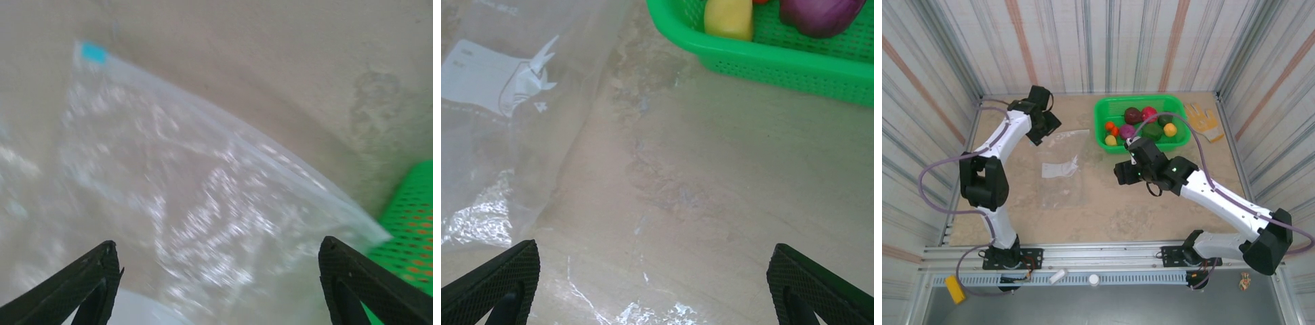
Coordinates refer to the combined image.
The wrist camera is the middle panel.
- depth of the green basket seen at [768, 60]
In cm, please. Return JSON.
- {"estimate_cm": 19.2}
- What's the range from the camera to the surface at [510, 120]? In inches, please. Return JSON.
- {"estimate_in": 13.1}
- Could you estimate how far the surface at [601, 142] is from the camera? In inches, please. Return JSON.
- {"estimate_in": 12.0}
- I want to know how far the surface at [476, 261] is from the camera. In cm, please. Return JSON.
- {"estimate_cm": 30.3}
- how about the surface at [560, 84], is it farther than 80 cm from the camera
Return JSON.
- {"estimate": false}
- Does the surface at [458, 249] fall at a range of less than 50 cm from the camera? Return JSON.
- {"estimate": true}
